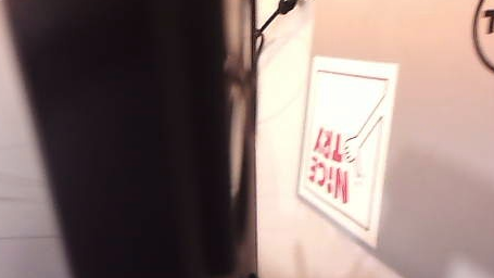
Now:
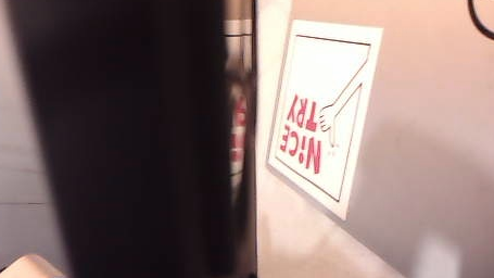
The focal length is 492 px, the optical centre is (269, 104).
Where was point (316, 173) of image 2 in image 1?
[344, 202]
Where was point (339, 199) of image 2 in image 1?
[368, 227]
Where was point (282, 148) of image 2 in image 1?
[311, 178]
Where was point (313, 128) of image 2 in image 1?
[339, 159]
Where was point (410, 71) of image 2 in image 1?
[426, 104]
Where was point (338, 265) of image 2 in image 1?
out of view
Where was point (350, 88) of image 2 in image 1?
[371, 121]
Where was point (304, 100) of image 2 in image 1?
[329, 132]
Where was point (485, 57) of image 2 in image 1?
out of view
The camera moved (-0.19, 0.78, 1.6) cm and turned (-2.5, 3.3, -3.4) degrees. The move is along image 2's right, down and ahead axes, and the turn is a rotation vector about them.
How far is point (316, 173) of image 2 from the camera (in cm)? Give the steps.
Match in image 1: (344, 202)
Lens distortion: small
Corrected for the turn = (344, 202) rotated by (2.5, -3.3, 3.4) degrees = (310, 183)
Disparity in y = 183 − 173 = 10 px
Pixels from centre = 183 − 104 = 79 px
Depth = (focal length × move down − pixels from centre × move ahead) / disparity = (492 × 0.78 − 79 × 1.6) / 10 = (383.76 − 126.4) / 10 = 257.36 / 10 = 25.7 cm
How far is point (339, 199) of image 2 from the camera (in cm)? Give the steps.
Match in image 1: (368, 227)
Lens distortion: small
Corrected for the turn = (368, 227) rotated by (2.5, -3.3, 3.4) degrees = (331, 208)
Disparity in y = 208 − 199 = 9 px, too small to triangulate
Depth ≈ 23.8 cm
